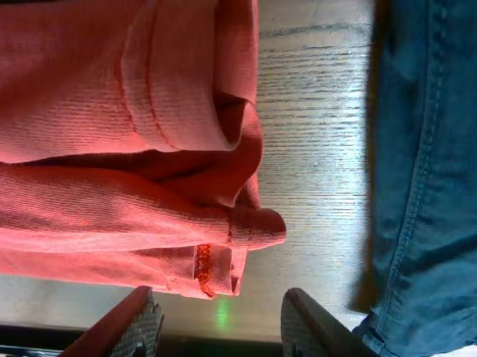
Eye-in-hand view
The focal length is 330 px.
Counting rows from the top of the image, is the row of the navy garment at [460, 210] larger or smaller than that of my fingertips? Smaller.
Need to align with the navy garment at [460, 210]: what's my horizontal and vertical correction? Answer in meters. Right by 0.069 m, then up by 0.025 m.
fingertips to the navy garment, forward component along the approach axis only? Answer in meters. 0.011 m.
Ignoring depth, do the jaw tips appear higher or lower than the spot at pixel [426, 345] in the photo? Higher.
